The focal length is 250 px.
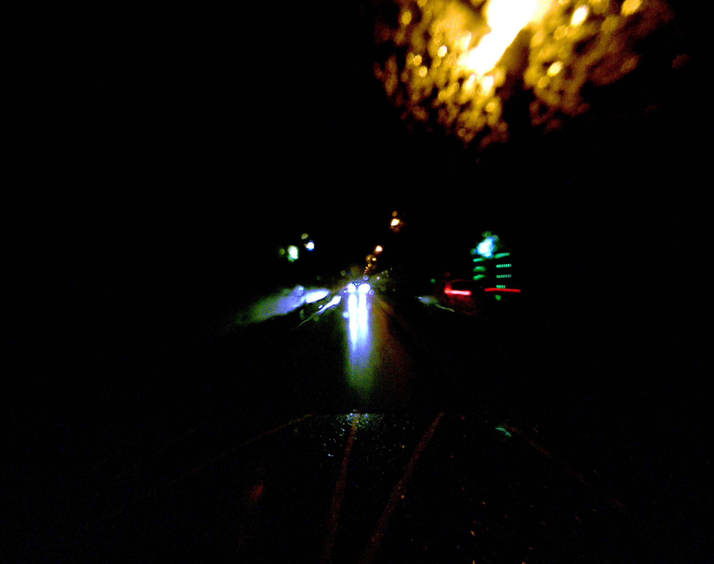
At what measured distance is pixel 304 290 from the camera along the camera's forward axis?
643 inches

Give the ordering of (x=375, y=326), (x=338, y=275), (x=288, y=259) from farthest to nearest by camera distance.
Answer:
(x=338, y=275)
(x=288, y=259)
(x=375, y=326)

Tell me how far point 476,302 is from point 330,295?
79.7ft

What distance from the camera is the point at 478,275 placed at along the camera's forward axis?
14.5 meters

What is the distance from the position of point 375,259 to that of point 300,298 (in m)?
21.8

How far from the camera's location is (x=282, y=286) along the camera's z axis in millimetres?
11927

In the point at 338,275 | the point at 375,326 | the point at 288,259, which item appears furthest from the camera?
the point at 338,275

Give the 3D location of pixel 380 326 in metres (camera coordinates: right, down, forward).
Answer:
(0.82, 1.57, 9.43)

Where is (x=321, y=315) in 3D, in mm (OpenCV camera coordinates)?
(-1875, 1579, 12806)

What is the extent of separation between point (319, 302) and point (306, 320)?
8.60 m

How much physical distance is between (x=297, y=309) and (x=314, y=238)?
207 inches

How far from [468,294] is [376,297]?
66.5ft

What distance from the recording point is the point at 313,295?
60.3ft

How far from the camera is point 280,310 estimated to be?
36.1ft

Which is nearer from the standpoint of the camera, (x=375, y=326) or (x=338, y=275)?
(x=375, y=326)

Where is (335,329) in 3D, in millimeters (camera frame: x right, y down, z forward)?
(-837, 1611, 8971)

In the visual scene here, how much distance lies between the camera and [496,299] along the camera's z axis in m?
5.50

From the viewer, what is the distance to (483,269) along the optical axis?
45.0 feet

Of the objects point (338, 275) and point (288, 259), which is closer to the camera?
point (288, 259)

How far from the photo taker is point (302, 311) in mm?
13719

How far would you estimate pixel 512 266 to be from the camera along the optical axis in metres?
11.2

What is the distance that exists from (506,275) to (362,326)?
744cm
